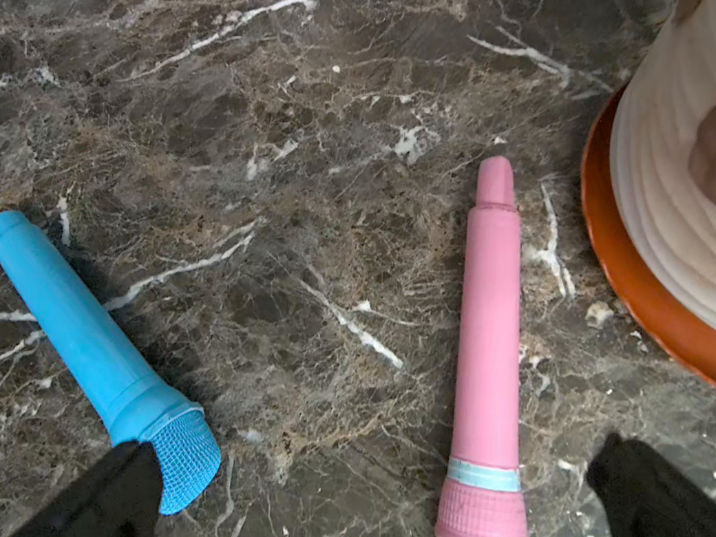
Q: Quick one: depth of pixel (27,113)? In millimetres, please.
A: 390
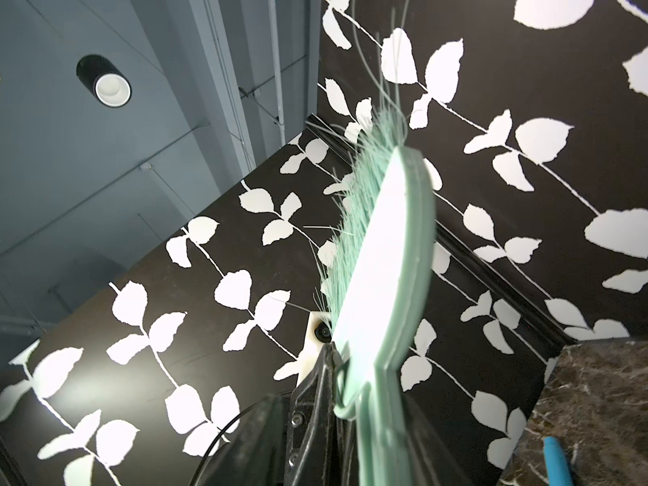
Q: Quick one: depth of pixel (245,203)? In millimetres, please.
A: 775
